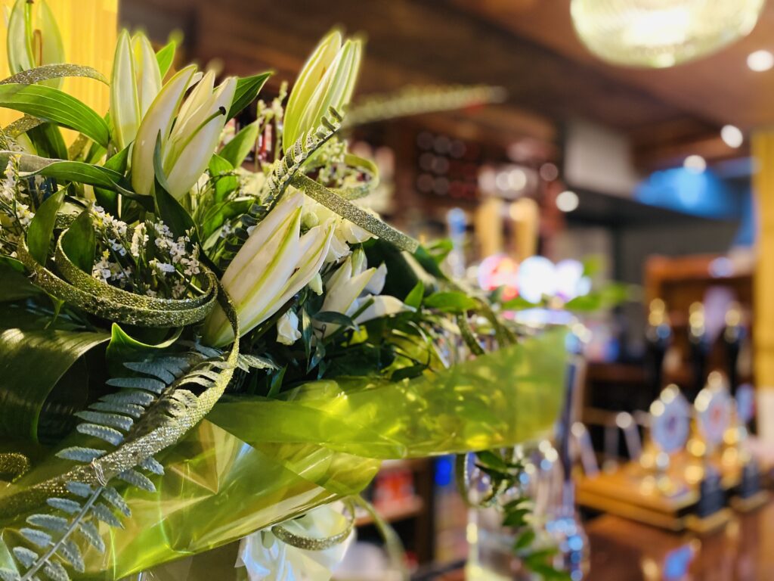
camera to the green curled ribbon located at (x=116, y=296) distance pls 25.8 inches
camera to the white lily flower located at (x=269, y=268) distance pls 26.8 inches
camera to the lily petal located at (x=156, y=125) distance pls 27.3 inches
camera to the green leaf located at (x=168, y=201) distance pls 27.5 inches
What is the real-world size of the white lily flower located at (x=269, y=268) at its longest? 5.1 inches
